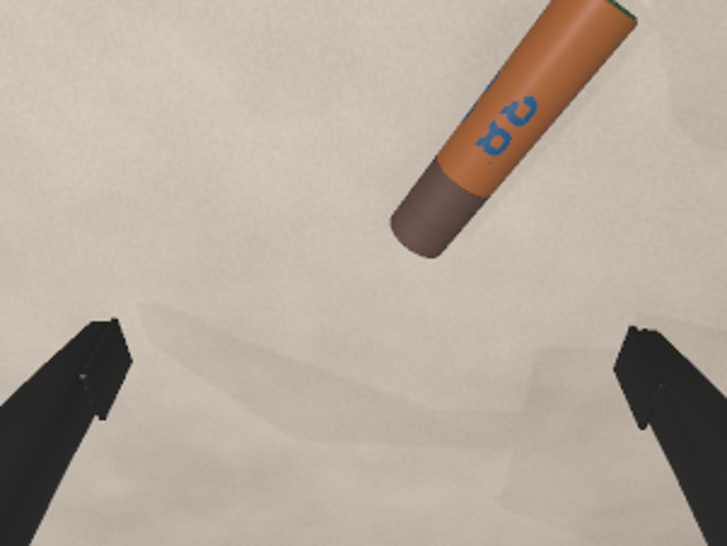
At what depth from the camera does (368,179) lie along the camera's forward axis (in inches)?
3.66

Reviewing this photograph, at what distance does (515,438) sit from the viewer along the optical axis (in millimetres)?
139

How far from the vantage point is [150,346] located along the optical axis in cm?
12.3

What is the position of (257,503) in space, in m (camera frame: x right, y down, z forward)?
(-0.031, 0.066, 0.166)

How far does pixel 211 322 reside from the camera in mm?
117

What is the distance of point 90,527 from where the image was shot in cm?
18.0

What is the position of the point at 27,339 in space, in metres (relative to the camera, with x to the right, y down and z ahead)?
(-0.073, 0.014, 0.123)

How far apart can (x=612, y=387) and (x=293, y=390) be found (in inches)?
2.80

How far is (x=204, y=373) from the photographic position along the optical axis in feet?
0.420

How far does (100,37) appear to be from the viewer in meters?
0.079

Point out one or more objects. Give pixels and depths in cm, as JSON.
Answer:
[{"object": "battery", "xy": [513, 114], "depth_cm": 7.3}]

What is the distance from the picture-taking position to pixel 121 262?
4.23 inches

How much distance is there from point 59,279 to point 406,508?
0.111 metres
